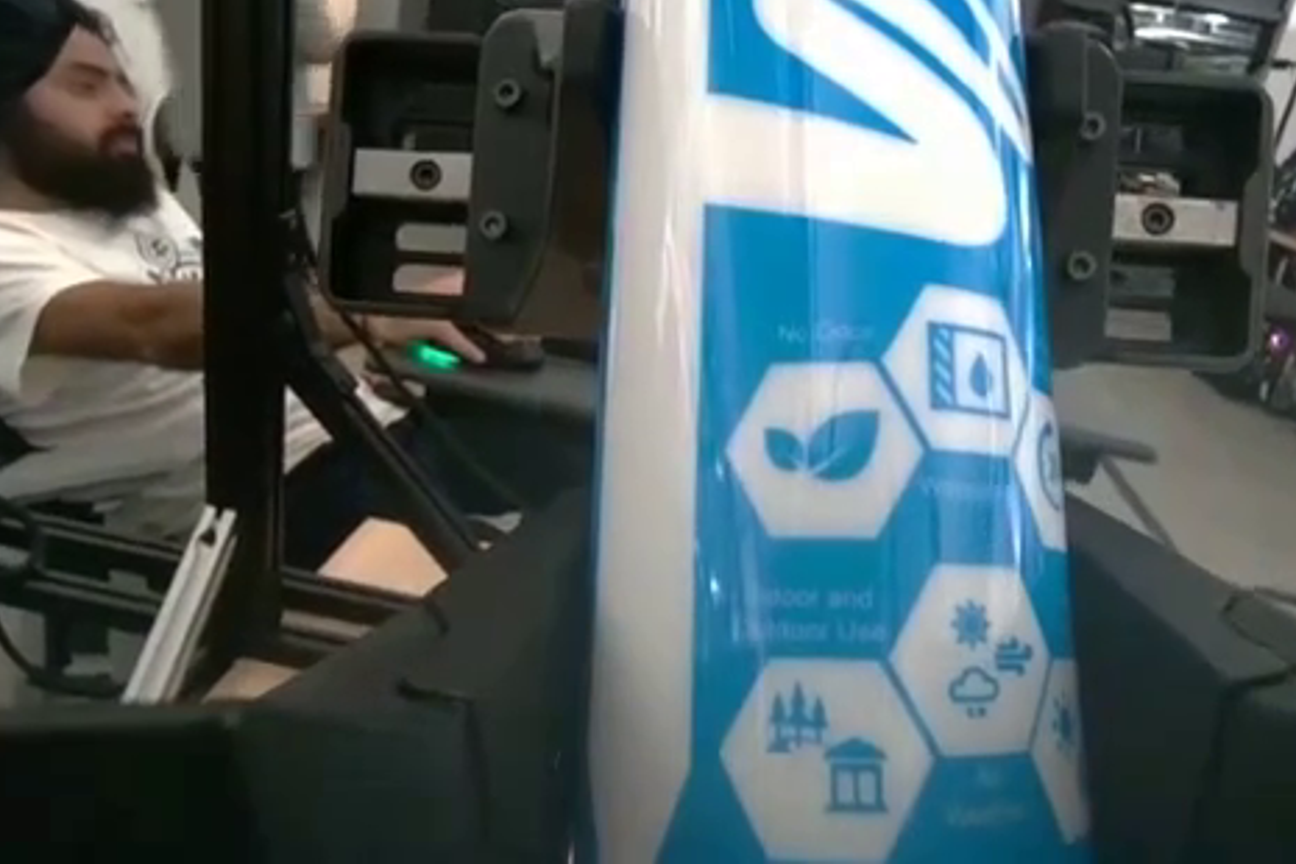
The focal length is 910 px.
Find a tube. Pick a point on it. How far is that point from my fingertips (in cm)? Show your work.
Where the fingertips would meet: pixel (799, 521), depth ≈ 10.9 cm
Tube: pixel (834, 687), depth ≈ 7.3 cm
Ahead = object depth - fingertip depth = 7.3 - 10.9 = -3.6 cm
Right of the fingertips ≈ -0.1 cm
Down from the fingertips ≈ 0.7 cm
Straight-line distance = √(ahead² + right² + down²) = √((-3.6)² + (-0.1)² + 0.7²) = 3.7 cm
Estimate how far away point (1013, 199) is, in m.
0.09
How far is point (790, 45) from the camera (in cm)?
8.8
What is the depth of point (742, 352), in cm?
8.0
